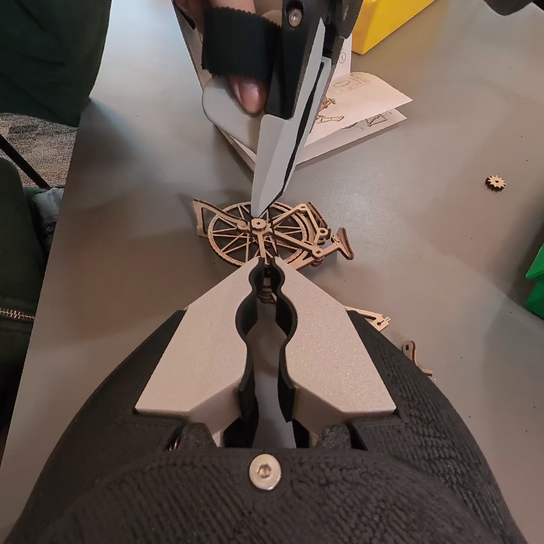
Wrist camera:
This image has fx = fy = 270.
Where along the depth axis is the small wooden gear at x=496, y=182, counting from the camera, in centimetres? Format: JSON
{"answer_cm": 22.9}
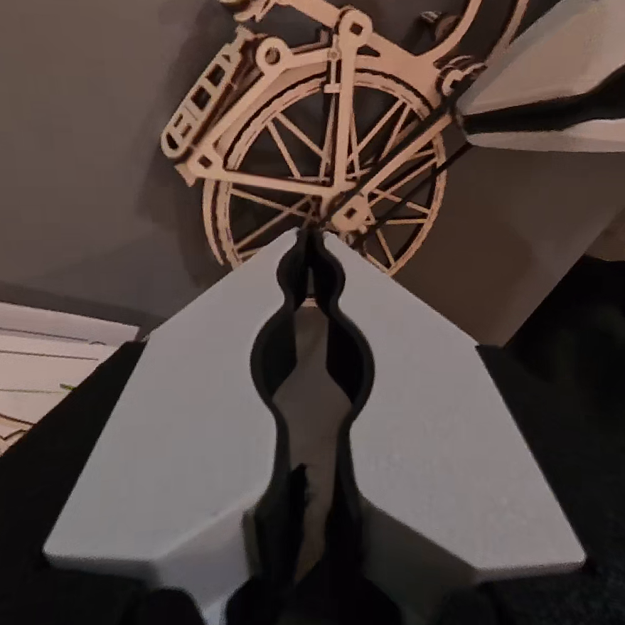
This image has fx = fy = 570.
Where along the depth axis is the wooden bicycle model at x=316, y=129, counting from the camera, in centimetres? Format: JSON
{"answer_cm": 14.6}
